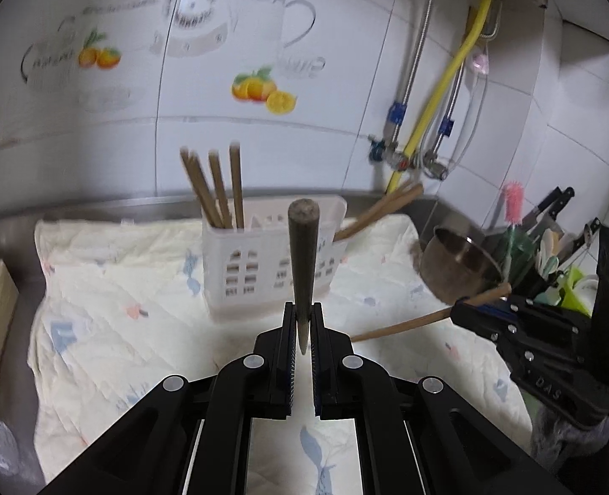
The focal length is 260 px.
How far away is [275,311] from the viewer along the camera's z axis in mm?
356

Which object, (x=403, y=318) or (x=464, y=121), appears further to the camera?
(x=464, y=121)

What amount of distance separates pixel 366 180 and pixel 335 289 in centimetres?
23.3

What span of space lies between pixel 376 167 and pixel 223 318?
1.304 ft

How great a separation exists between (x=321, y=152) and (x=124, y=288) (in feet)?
1.250

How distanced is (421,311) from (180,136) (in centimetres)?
47.7

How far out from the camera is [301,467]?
0.191m

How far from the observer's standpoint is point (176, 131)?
29.9 cm

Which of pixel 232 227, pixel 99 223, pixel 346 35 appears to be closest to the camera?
pixel 232 227

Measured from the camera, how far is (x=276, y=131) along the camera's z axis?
36.6 cm

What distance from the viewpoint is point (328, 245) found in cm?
33.0

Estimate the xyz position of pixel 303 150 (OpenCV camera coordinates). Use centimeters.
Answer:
(-0.2, -15.9, 40.7)

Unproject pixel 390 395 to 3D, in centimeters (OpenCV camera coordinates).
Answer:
(2.5, 4.3, 6.3)

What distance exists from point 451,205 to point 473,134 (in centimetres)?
20.0

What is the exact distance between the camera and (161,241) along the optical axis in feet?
1.090

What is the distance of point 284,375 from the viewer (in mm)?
79

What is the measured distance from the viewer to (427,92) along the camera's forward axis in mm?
420

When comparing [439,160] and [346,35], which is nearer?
[346,35]

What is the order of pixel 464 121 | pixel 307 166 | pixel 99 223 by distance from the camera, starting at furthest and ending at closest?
pixel 464 121 > pixel 307 166 > pixel 99 223

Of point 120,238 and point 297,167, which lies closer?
point 120,238

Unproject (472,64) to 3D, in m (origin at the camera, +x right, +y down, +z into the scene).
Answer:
(0.387, -0.418, 0.390)

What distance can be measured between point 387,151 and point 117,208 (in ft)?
1.482

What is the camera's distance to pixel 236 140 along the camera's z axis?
34.8 cm
